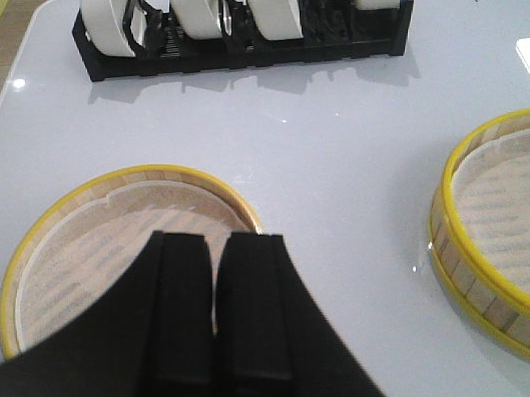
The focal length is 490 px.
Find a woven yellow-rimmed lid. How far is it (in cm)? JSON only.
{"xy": [85, 241], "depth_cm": 46.3}
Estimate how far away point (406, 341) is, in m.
0.40
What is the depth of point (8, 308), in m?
0.40
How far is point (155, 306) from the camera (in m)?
0.09
